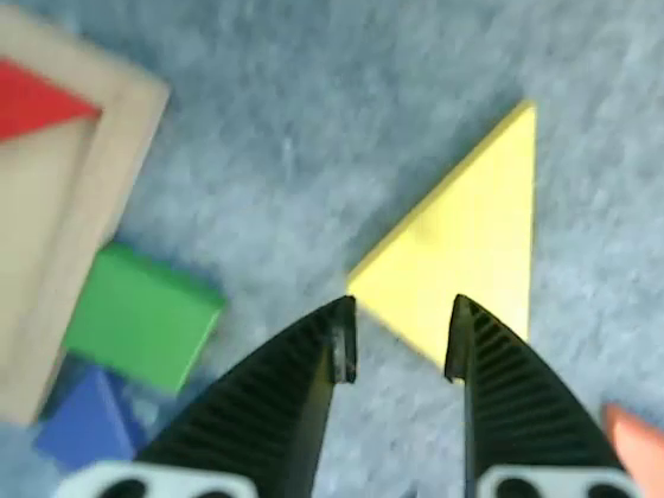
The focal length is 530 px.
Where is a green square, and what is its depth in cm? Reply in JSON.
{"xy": [144, 320], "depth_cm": 14.9}
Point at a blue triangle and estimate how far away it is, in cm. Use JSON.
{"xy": [93, 427], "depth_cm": 16.6}
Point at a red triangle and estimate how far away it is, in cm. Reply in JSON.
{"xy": [32, 106], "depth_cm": 12.6}
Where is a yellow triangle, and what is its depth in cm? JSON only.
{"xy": [465, 240], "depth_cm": 14.1}
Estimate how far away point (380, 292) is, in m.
0.148
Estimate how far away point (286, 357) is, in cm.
10.1
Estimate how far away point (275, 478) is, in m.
0.076
